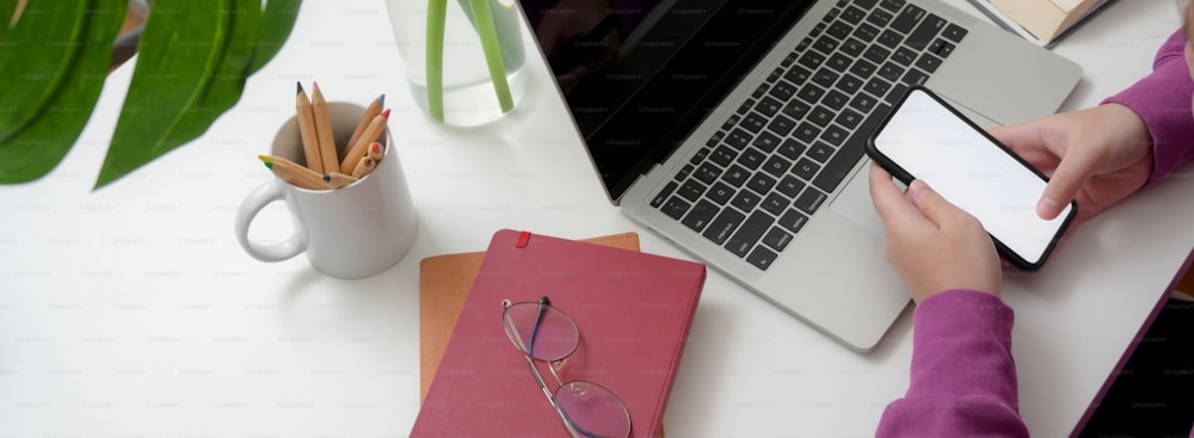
<question>I'd like the real length of the smartphone @ [970, 174], please.
a) 14.2 centimeters
b) 27.5 centimeters
c) 53.1 centimeters</question>
<answer>a)</answer>
<question>I'd like the real length of the eyeglasses lens @ [541, 331], please.
a) 4.9 centimeters
b) 2.6 centimeters
c) 1.3 centimeters</question>
<answer>a)</answer>
<question>How broad is the white ceramic mug @ [338, 213]?
a) 7.8 centimeters
b) 11.5 centimeters</question>
<answer>b)</answer>
